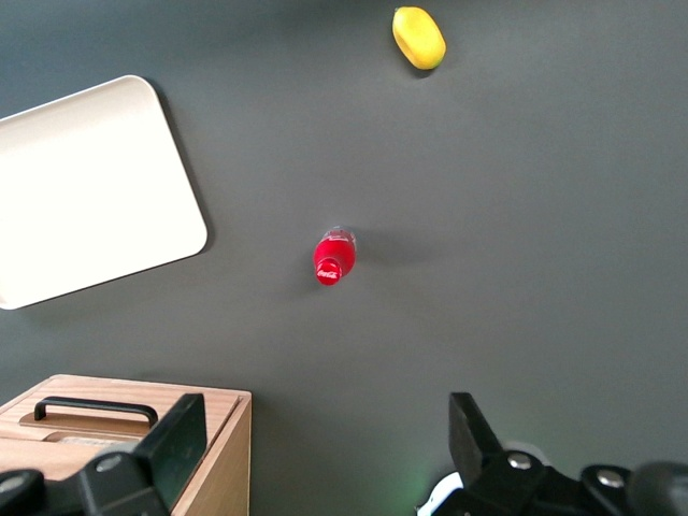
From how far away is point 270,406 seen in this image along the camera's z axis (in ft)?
2.202

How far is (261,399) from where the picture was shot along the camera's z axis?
0.668 meters

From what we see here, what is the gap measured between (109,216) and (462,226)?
1.710 feet

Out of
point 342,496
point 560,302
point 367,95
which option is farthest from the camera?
point 342,496

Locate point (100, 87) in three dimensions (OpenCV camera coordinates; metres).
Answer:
(-0.344, -0.238, 0.569)

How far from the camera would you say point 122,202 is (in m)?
0.604

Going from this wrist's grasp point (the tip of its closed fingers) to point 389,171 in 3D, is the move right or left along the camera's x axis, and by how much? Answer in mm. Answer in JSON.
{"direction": "right", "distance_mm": 68}

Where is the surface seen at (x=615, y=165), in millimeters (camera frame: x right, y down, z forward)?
(379, -133, 583)

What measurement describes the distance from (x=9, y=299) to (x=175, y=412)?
2.284 ft

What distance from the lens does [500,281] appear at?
2.042ft

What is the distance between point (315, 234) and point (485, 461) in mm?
526

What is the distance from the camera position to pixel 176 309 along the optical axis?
639 mm

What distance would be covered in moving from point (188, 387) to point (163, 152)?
36.3 centimetres

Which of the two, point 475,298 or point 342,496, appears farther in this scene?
point 342,496

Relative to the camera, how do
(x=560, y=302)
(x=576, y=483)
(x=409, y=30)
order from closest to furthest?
(x=576, y=483), (x=409, y=30), (x=560, y=302)

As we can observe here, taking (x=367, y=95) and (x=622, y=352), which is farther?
(x=622, y=352)

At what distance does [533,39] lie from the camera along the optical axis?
1.806ft

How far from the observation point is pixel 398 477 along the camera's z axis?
2.285 feet

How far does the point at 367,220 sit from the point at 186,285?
29.2cm

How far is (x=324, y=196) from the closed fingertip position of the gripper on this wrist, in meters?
0.468

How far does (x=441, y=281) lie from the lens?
62.4 centimetres

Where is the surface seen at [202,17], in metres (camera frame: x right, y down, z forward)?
(-0.197, -0.324, 0.552)

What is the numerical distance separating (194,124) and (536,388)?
65.8 cm

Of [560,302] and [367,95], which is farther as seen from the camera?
[560,302]

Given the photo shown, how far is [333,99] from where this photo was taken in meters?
0.571

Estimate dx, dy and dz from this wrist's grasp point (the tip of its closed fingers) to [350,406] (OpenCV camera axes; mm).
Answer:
(13, 187, 515)

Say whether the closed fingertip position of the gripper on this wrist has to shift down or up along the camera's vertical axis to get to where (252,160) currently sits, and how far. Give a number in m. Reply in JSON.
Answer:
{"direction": "up", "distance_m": 0.193}
